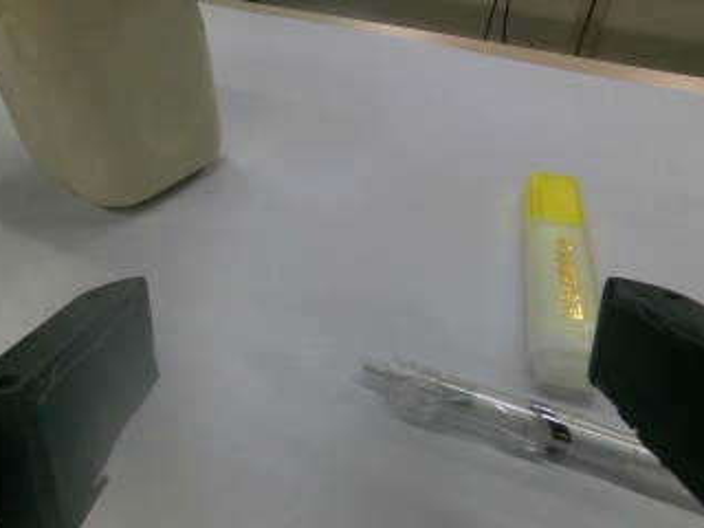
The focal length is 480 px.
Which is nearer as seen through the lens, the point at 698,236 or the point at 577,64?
the point at 698,236

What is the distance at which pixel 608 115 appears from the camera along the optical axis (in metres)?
0.316

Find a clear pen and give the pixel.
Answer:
[509, 423]

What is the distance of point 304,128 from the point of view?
0.297 metres

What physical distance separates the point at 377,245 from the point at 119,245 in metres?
0.116

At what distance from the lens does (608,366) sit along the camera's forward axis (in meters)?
0.087

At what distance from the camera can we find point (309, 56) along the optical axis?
39.3 centimetres

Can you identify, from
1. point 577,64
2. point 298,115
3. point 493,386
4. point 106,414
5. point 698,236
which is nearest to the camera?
point 106,414

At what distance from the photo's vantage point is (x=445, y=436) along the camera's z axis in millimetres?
146

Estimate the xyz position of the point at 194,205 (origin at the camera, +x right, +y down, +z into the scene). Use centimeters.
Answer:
(-7.8, -2.9, 23.4)

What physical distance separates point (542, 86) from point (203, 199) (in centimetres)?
25.7

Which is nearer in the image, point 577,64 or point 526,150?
point 526,150

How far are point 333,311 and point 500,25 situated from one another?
1428 mm

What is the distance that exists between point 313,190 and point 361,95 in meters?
0.122

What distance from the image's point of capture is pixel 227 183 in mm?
249

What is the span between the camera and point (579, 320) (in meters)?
0.163

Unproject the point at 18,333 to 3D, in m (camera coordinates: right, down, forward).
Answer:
(-0.125, 0.026, 0.171)

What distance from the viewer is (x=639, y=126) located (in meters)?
0.304
